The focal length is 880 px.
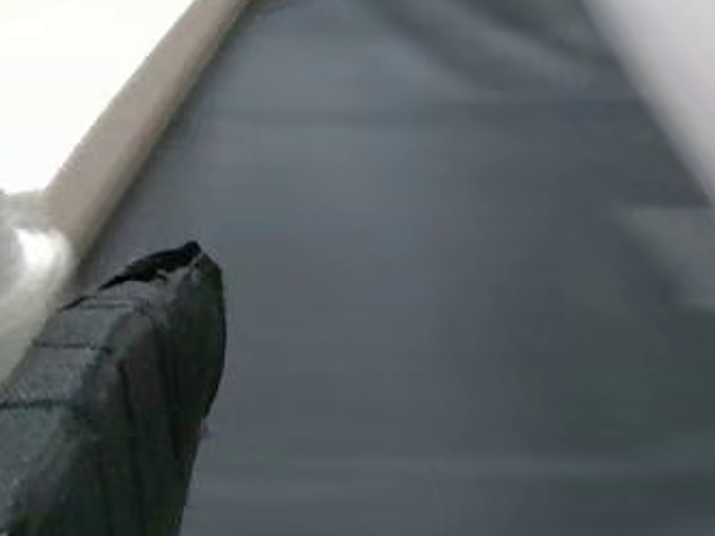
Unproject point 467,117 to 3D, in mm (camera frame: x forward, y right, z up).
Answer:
(432, 56, 75)

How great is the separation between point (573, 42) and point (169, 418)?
1.582 feet

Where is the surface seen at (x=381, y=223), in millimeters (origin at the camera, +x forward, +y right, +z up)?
(353, 10, 18)

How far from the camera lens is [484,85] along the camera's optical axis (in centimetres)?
46.4

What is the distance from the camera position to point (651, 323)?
298mm

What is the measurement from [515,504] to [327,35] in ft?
1.16

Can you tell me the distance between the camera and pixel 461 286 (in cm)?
31.8

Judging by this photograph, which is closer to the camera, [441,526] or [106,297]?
[106,297]

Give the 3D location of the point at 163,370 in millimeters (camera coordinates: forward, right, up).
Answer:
(89, -19, -10)

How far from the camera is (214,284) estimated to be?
10.6 centimetres

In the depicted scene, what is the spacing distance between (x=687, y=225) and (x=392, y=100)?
0.552 ft

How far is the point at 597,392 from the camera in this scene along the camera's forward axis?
27.1cm

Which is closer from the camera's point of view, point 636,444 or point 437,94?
point 636,444

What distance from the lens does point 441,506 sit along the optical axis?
0.24m

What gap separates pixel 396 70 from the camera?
0.48 metres

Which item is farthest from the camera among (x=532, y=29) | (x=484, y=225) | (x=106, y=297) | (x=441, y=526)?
(x=532, y=29)

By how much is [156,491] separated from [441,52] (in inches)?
17.51

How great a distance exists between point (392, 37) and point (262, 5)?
10.2 centimetres

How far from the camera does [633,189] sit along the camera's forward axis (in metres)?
0.37

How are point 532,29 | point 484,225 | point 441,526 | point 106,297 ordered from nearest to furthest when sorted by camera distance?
point 106,297 → point 441,526 → point 484,225 → point 532,29

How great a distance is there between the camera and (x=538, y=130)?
0.42 meters

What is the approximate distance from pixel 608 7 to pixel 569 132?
19.7cm

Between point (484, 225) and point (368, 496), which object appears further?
point (484, 225)
